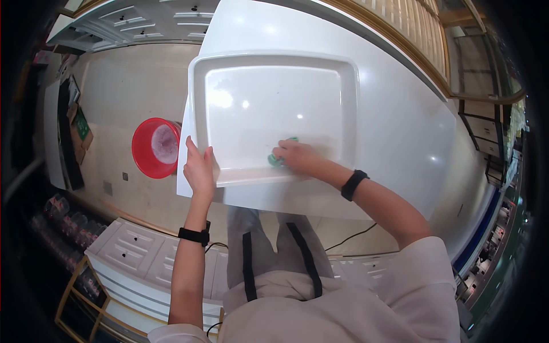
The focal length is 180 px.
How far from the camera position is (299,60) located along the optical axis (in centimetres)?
38.3

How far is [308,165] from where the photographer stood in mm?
364

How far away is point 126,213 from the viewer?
1.106 metres

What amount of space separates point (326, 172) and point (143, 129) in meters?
0.963

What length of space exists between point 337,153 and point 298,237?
287 millimetres

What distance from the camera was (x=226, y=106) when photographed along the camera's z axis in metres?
0.401

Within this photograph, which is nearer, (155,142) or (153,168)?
(153,168)

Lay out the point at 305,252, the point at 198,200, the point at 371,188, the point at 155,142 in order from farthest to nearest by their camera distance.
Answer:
the point at 155,142 > the point at 305,252 > the point at 198,200 > the point at 371,188

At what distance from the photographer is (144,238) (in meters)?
1.073

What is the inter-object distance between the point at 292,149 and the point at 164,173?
81.5 centimetres

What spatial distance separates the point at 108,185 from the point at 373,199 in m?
1.810

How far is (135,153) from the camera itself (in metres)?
0.791

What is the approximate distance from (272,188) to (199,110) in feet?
0.915

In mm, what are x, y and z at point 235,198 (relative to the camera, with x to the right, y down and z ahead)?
(-95, 73, 474)

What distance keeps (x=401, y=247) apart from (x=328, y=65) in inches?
17.84

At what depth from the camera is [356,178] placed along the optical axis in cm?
30.0

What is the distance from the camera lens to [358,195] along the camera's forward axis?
0.919 feet

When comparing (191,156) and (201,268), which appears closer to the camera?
(201,268)

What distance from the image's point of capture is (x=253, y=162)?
0.445 metres

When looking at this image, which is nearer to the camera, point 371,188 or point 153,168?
point 371,188

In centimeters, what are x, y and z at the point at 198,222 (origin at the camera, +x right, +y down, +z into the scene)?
(-14.3, 10.1, 32.5)

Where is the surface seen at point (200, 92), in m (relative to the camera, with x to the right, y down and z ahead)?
(-0.168, -0.194, 0.373)

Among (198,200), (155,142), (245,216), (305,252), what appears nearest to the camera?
(198,200)
